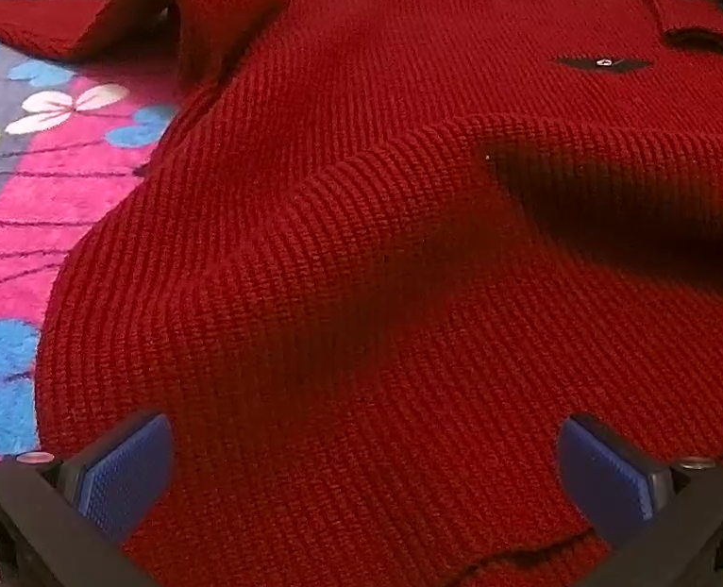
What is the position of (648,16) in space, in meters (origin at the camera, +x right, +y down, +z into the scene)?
(0.251, -0.239, 0.541)

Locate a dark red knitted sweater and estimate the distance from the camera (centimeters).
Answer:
(390, 207), 27.9 centimeters

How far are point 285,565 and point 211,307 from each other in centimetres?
9.3

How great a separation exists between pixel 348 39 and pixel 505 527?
360 millimetres

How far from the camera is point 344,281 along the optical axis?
0.261 metres

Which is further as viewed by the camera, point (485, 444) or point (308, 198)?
point (308, 198)

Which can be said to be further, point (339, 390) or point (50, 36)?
point (50, 36)

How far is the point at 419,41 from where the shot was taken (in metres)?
0.480

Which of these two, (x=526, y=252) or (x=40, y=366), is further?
(x=526, y=252)

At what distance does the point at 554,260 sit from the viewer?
0.311m

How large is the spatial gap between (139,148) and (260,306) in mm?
205

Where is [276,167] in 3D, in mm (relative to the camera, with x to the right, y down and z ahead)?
(-44, -65, 359)

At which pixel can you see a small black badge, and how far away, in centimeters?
(602, 62), 47.2 centimeters

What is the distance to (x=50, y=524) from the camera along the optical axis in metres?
0.078

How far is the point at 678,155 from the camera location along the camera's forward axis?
0.953ft

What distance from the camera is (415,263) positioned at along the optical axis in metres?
0.280

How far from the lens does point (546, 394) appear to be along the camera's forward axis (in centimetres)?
26.6

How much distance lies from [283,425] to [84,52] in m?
0.366

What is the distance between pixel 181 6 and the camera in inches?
15.57
